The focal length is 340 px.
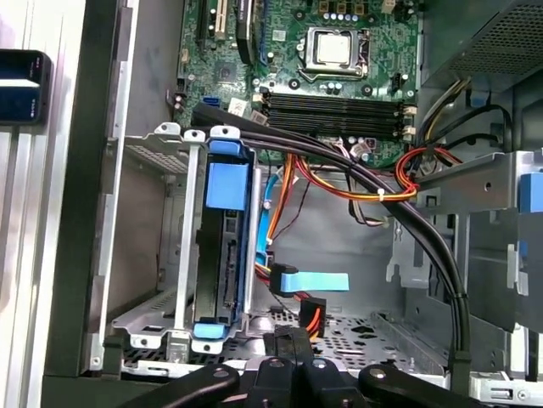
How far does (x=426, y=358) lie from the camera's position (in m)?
0.211

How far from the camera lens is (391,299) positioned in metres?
0.343

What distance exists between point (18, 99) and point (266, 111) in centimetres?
25.9

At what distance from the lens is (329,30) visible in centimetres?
34.1

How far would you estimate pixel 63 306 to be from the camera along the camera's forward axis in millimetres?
173

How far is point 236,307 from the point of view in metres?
0.198

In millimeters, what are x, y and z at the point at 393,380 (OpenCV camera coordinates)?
(38, 53, 103)

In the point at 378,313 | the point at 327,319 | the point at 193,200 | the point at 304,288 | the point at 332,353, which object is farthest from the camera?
the point at 378,313

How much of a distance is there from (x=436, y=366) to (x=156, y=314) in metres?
0.178

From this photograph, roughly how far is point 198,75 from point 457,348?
0.321 meters

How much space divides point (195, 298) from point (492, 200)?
0.192 metres

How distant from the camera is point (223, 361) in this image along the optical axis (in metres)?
0.188

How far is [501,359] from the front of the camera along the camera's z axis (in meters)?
0.191

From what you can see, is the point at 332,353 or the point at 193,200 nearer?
the point at 193,200

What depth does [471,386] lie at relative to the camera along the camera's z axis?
179mm

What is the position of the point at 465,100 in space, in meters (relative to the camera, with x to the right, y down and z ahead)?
(0.203, -0.113, 0.348)

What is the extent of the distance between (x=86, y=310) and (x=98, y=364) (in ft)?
0.097

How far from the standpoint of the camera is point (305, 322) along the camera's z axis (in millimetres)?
198

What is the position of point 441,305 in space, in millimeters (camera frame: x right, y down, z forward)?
(134, 76, 262)

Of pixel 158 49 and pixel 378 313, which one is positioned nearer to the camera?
pixel 158 49

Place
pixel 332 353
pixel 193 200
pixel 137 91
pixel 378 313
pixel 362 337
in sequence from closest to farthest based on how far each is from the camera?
1. pixel 193 200
2. pixel 332 353
3. pixel 137 91
4. pixel 362 337
5. pixel 378 313

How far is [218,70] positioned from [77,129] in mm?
195

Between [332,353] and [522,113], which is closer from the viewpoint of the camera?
[332,353]
